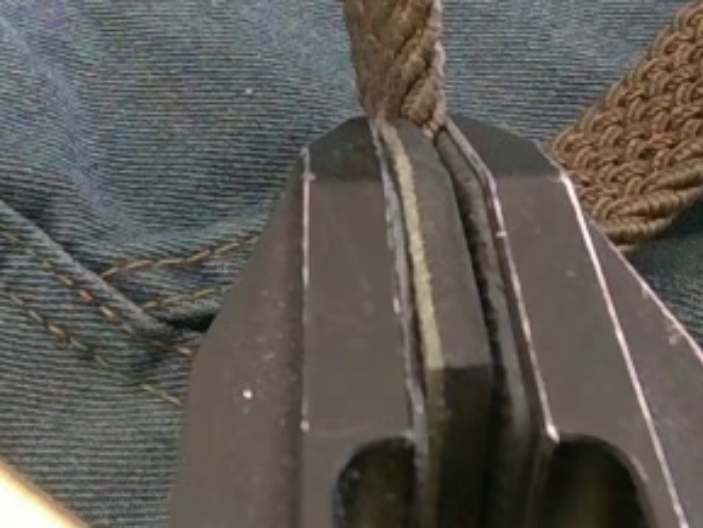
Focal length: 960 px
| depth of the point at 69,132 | 13.4 cm |
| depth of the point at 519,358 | 6.2 cm |
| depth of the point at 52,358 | 12.5 cm |
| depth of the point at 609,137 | 11.6 cm |
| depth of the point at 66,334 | 12.6 cm |
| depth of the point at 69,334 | 12.6 cm |
